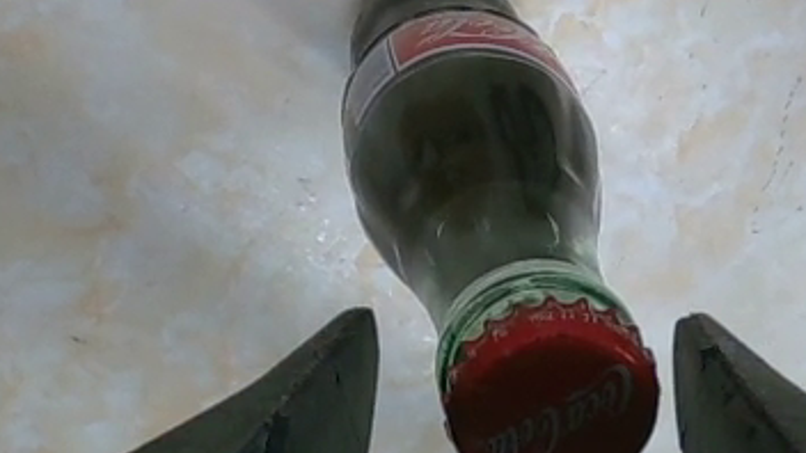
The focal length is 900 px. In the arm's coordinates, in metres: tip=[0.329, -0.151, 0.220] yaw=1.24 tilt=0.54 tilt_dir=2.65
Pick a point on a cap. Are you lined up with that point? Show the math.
Cap: at (548, 394)
Where the gripper would land: (528, 338)
Error right in the image: about -0.001 m
Error up in the image: about 0.011 m (measured in the arm's xy plane; from this camera angle, the point appears below the landing spot)
Image right, in the arm's axes = (cos(yaw), sin(yaw)) = (cos(1.24), sin(1.24)) = (0.325, 0.946)
Image up, in the arm's axes = (-sin(yaw), cos(yaw)) = (-0.946, 0.325)
Move = error right * image right + error up * image up = -0.001 * (0.325, 0.946) + 0.011 * (-0.946, 0.325) = (-0.011, 0.003) m
Target = tip + move = (0.329, -0.151) + (-0.011, 0.003) = (0.318, -0.148) m
Length of the move = sqrt((-0.011)^2 + 0.003^2) = 0.011 m
Lined up (within 0.02 m)? 0.011 < 0.02, so yes
